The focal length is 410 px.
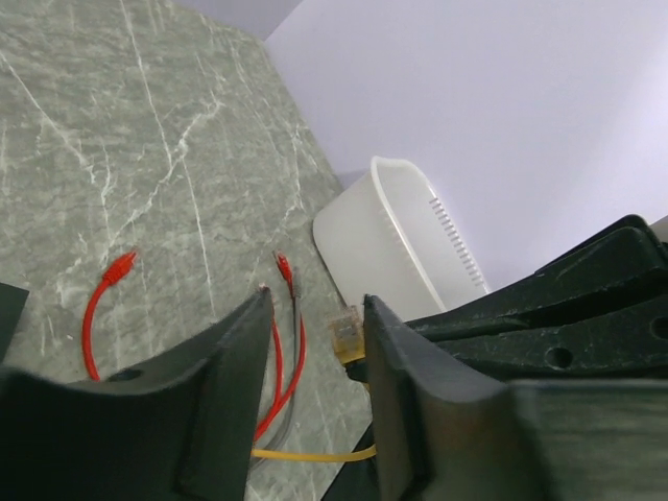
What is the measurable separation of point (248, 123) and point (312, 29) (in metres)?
0.31

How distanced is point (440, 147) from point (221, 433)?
743 mm

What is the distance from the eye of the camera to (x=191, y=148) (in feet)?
1.70

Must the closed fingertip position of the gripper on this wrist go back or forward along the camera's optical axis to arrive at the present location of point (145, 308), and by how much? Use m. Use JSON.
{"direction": "forward", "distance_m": 0.218}

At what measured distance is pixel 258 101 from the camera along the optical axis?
2.339 feet

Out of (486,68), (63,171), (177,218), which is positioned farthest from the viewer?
(486,68)

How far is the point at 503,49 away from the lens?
2.217ft

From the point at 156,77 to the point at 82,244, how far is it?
0.927 feet

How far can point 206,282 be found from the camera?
436 mm

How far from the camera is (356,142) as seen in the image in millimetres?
822

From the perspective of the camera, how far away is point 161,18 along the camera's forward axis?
1.957 ft

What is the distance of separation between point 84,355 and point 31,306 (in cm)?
5.1

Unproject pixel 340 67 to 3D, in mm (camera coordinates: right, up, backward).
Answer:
(16, 369, -806)

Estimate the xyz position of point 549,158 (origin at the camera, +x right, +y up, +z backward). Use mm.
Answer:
(363, 159, -678)

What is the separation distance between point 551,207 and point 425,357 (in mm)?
705

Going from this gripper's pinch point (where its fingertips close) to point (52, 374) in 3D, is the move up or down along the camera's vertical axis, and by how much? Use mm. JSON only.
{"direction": "down", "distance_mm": 69}

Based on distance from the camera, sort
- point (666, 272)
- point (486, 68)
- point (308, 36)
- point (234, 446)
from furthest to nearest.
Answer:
point (308, 36), point (486, 68), point (666, 272), point (234, 446)

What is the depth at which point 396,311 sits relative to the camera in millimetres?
565

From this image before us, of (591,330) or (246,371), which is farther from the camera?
(591,330)

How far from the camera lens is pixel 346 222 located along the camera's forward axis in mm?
594

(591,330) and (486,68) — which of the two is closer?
(591,330)

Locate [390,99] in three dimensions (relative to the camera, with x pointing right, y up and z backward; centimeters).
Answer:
(11.1, 29.2, -77.4)

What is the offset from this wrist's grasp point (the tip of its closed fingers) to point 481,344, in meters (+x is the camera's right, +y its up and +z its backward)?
(0.063, -0.018, -0.007)

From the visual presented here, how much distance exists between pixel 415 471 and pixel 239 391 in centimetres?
4.8

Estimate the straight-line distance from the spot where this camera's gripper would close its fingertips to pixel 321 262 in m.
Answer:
0.49

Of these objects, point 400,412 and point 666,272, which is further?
point 666,272

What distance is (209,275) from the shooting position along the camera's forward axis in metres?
0.45
